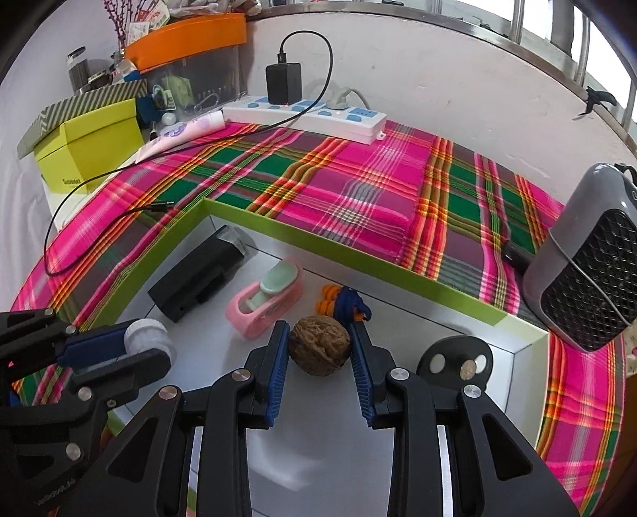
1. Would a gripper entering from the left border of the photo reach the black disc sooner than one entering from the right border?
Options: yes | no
no
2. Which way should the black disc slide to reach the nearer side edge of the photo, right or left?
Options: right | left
right
